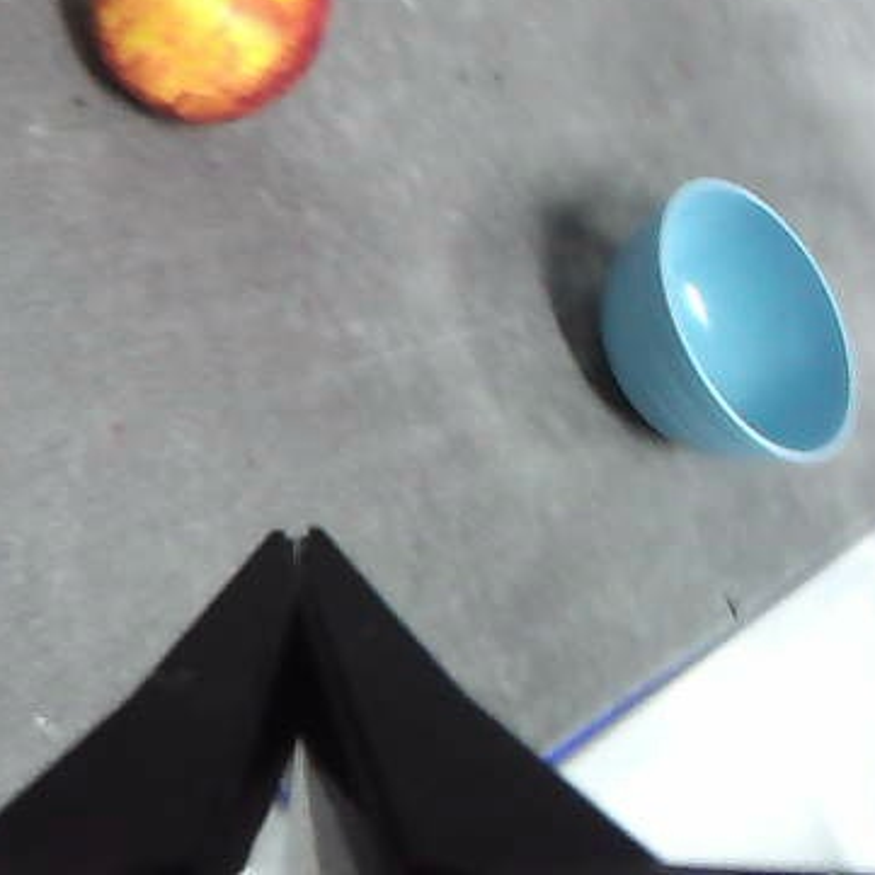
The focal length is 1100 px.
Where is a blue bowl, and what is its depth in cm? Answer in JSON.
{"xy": [725, 335], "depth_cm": 50.6}
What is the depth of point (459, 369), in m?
0.42
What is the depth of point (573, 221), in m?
0.50
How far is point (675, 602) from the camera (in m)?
0.44
